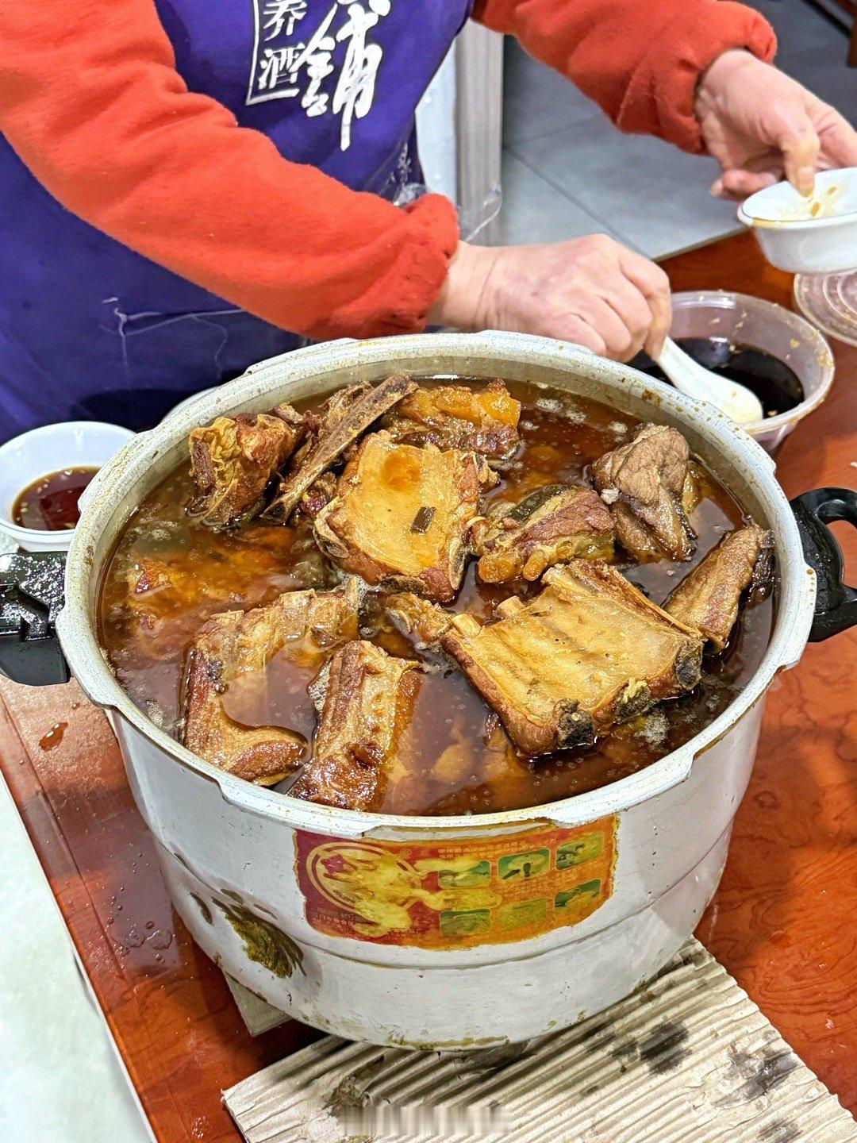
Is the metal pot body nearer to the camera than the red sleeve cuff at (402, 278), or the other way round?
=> the metal pot body
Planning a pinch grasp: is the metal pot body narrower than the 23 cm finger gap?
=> no
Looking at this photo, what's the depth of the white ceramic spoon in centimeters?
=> 101.4 cm
